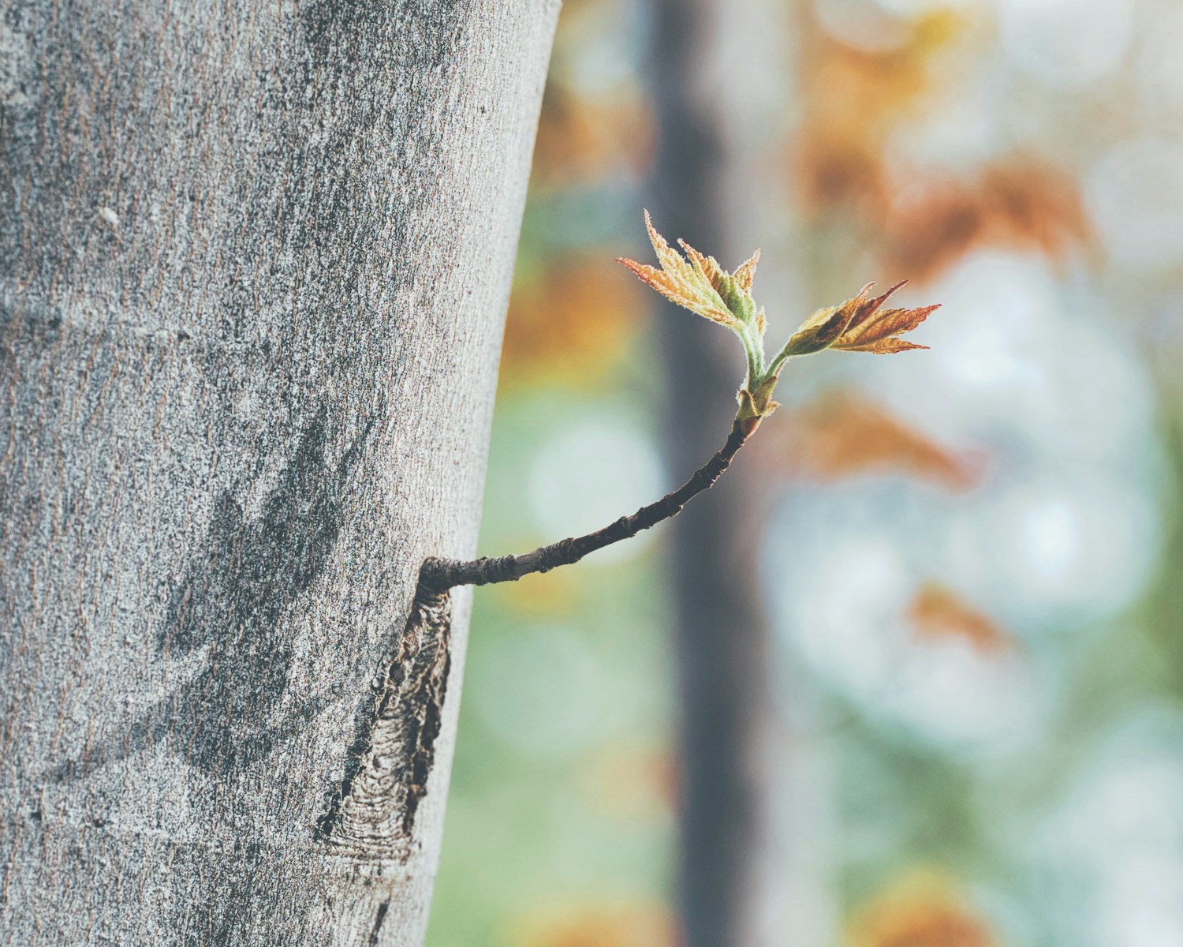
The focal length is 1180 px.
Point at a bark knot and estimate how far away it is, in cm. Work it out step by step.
Position in the image: (395, 740)
Edges: (357, 856), (442, 593)
Size in the image = √((442 - 357)² + (856 - 593)²) = 276 px
Real size ≈ 5.4 cm
Distance = focal length · real size / size in the image = 1180 · 5.4 / 276 = 23.1 cm
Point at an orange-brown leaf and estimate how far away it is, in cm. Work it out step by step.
Position in the image: (683, 278)
Edges: (645, 227), (738, 324)
Size in the image = √((738 - 645)² + (324 - 227)²) = 134 px
Real size ≈ 2.5 cm
Distance = focal length · real size / size in the image = 1180 · 2.5 / 134 = 22.0 cm
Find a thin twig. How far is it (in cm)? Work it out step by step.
Position in the image: (582, 544)
Edges: (426, 589), (752, 430)
Size in the image = √((752 - 426)² + (589 - 430)²) = 363 px
Real size ≈ 6.8 cm
Distance = focal length · real size / size in the image = 1180 · 6.8 / 363 = 22.1 cm
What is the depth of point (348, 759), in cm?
22.2
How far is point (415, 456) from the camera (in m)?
0.23
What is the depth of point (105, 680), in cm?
20.2
